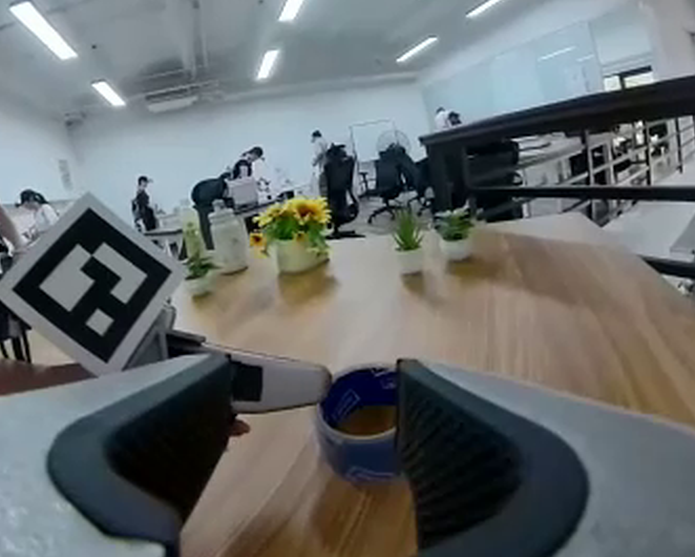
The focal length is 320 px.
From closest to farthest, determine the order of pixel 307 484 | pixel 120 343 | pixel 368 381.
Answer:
1. pixel 120 343
2. pixel 307 484
3. pixel 368 381

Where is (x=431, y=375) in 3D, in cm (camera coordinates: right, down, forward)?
(2.3, 2.7, 8.8)

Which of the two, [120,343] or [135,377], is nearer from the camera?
[135,377]

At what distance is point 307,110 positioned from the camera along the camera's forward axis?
16.447ft

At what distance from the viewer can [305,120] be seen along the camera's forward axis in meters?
5.050

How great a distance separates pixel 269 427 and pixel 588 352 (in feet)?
1.044

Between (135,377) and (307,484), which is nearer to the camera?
(135,377)

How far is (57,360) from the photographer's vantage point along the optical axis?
1.460 feet

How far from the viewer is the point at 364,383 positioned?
0.958 ft

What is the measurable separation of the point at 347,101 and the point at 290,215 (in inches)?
209.64

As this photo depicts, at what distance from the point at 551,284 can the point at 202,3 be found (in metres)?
4.445

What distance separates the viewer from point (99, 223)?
12.3 centimetres

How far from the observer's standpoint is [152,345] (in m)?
0.139

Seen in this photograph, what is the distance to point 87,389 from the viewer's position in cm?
6.0

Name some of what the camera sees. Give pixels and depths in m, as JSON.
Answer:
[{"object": "roll", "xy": [364, 425], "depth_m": 0.281}]

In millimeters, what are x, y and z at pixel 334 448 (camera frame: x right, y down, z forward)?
(-7, 124, 226)

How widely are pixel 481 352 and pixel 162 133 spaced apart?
602.9 centimetres

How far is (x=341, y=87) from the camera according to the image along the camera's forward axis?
5045 millimetres
